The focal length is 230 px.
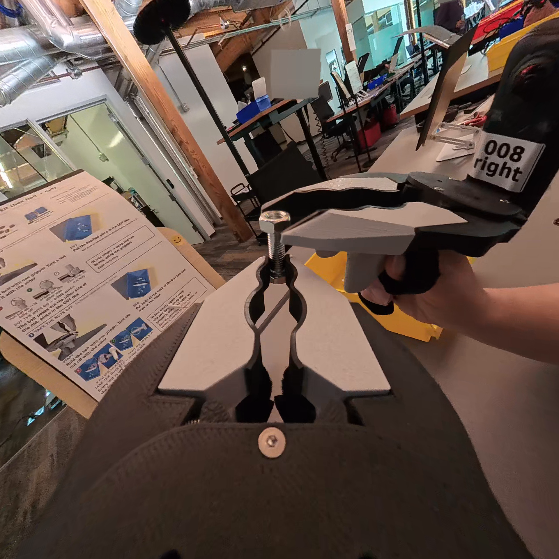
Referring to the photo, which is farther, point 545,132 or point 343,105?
point 343,105

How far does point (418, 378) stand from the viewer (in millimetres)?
67

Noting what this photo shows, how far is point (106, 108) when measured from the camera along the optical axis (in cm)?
333.1

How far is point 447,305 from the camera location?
0.191 m

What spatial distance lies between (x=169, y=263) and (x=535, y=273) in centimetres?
68.4

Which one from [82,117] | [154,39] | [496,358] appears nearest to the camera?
[496,358]

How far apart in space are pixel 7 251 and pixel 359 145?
4.532 m

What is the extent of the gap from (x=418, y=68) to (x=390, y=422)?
6.909 meters

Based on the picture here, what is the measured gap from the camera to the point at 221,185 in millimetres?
3069

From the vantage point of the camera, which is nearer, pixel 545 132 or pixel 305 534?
pixel 305 534

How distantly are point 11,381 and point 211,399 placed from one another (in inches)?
214.36

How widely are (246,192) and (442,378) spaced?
2.407m

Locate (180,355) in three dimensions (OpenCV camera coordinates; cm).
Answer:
(-3.1, 2.4, 7.4)

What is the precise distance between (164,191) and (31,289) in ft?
13.933

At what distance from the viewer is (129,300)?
450 millimetres

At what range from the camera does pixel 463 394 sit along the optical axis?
32.3 centimetres

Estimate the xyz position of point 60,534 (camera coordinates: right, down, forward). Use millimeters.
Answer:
(-37, 43, 40)

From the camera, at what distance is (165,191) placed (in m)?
3.993

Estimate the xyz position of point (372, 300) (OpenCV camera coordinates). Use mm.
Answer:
(78, 17, 196)

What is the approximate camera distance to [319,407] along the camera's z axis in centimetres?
7.3

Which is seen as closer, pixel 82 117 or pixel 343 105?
pixel 343 105

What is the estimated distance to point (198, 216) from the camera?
4.237 m

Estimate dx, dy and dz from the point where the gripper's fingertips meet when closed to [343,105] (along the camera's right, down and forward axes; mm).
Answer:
(938, -2545, 3303)

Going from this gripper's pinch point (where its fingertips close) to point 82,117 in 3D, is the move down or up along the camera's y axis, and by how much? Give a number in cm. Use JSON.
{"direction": "up", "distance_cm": 256.8}

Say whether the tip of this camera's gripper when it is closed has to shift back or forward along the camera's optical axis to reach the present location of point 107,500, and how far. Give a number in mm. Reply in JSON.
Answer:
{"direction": "back", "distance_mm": 110}

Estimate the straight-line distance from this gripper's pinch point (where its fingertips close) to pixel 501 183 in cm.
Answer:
15.8

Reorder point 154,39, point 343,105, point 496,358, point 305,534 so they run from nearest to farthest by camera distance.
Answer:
point 305,534 < point 496,358 < point 154,39 < point 343,105
